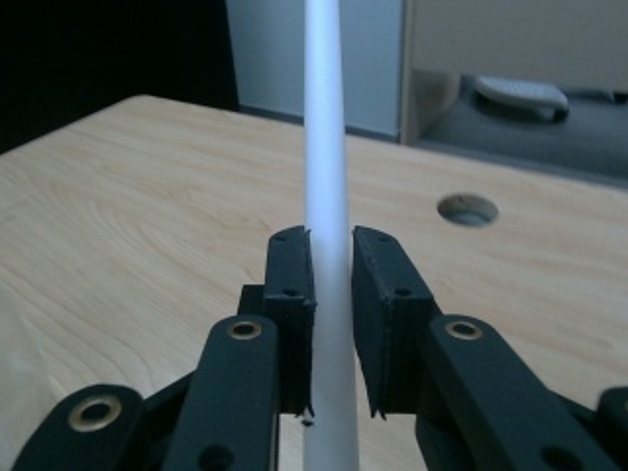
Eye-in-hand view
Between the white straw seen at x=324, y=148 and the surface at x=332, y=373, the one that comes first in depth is the surface at x=332, y=373.
